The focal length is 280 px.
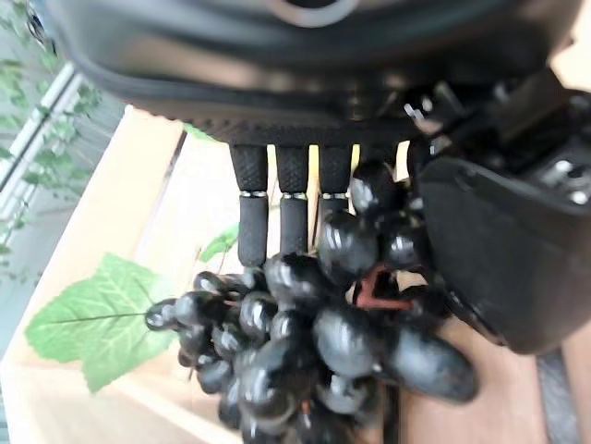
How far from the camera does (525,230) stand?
0.062 m

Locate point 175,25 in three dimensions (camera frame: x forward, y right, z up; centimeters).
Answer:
(4.2, -2.0, 3.0)

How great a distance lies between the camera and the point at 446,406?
110 mm

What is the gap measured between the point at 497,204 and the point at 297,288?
0.201 feet

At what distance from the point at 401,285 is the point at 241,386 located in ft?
0.243

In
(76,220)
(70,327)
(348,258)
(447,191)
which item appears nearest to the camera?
(447,191)

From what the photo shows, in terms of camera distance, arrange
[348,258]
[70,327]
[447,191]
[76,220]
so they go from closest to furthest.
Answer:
[447,191], [348,258], [70,327], [76,220]

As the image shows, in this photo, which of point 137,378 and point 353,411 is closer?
point 353,411

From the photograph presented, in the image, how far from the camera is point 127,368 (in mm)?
174

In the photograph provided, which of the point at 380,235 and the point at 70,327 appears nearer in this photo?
the point at 380,235

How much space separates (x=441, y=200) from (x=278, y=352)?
0.207 ft

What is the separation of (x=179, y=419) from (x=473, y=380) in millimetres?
138

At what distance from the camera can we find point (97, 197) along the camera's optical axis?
29.6 centimetres

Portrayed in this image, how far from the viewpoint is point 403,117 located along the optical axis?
0.065m

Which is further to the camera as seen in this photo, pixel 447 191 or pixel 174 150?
pixel 174 150

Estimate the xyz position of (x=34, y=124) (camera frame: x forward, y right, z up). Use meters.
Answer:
(0.580, -0.570, 0.219)

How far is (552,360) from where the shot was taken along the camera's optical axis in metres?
0.098

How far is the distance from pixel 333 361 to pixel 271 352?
0.020 m

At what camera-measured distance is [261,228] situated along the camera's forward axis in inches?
5.43

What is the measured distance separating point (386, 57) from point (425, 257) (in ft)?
0.202

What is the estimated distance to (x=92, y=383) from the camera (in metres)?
0.156

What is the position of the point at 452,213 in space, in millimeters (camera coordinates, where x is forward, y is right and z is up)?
(69, 35, 4)

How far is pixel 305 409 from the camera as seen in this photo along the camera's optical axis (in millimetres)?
95
